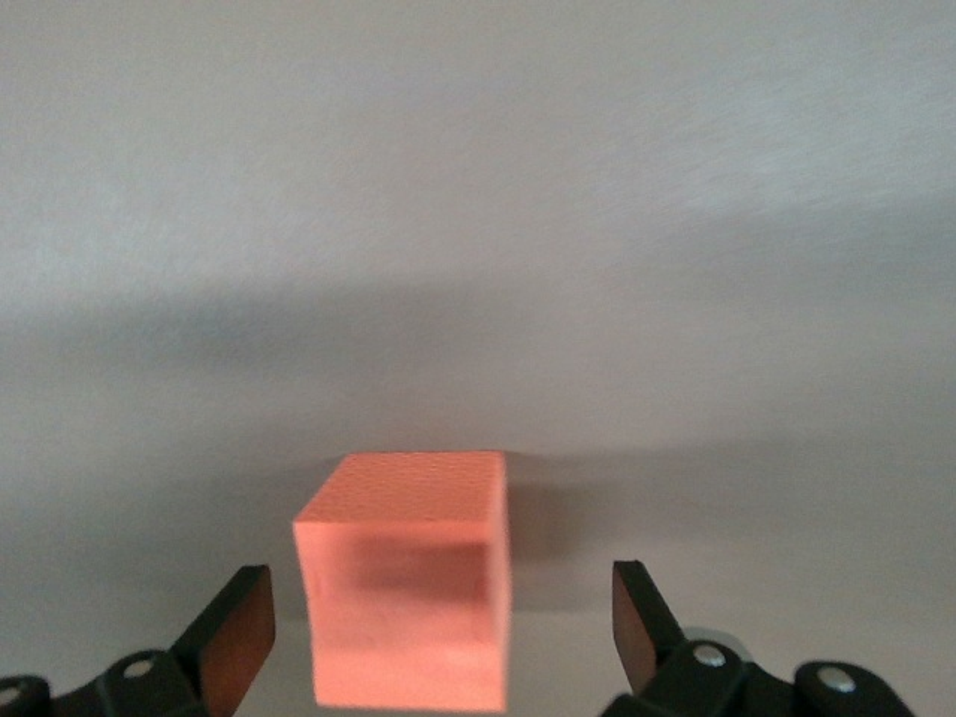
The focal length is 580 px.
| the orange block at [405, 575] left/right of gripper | left |
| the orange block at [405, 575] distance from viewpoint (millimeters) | 157 |
